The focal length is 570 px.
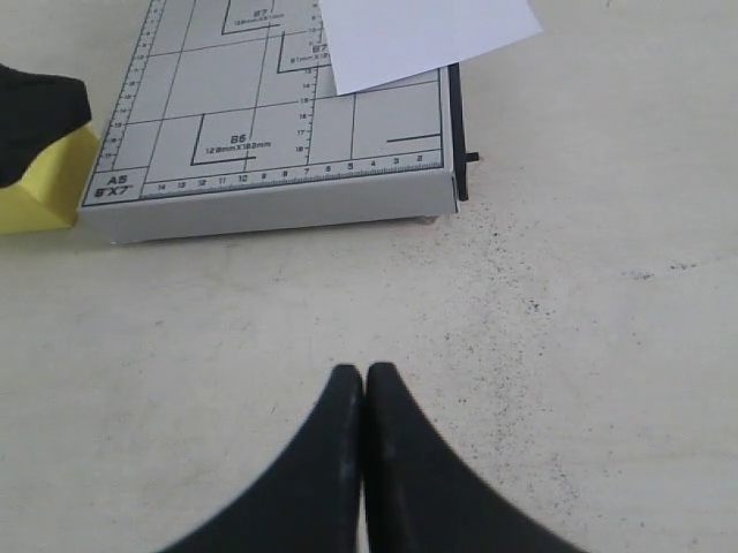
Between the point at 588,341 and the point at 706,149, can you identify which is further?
the point at 706,149

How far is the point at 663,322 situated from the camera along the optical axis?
221mm

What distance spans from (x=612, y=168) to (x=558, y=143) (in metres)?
0.028

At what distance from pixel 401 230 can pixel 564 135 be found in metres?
0.092

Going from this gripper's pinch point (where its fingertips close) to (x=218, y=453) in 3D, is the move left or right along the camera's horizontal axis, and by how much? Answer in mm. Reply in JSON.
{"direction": "left", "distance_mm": 60}

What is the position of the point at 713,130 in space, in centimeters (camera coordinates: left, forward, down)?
(-15.6, 25.9, -5.5)

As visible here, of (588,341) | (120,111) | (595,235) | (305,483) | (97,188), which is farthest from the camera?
(120,111)

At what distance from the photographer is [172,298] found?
280 millimetres

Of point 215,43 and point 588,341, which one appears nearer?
point 588,341

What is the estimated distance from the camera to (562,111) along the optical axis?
28.4 cm

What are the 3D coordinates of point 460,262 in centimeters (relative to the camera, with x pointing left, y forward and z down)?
(-4.2, 25.5, 0.4)

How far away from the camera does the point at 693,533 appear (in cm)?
18.5

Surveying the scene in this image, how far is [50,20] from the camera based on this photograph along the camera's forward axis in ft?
1.433

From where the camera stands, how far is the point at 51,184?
304 mm

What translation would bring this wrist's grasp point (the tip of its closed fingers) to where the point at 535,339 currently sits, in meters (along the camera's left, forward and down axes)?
(-0.068, 0.109, 0.003)

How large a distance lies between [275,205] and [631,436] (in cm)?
17.1

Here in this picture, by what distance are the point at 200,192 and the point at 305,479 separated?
0.672ft

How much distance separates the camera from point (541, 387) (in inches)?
8.63

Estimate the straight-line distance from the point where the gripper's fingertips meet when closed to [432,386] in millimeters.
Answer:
114

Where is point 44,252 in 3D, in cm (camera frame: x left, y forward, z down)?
(17.7, 31.5, 0.0)

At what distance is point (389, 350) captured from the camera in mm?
241

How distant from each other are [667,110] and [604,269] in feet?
0.300

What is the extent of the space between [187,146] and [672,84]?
0.236 metres

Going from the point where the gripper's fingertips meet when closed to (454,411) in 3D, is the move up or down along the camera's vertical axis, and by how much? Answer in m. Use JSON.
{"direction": "down", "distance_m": 0.030}

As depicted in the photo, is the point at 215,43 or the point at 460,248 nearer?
the point at 460,248

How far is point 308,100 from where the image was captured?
0.275 meters

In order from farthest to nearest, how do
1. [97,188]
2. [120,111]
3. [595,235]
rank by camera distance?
[120,111]
[97,188]
[595,235]
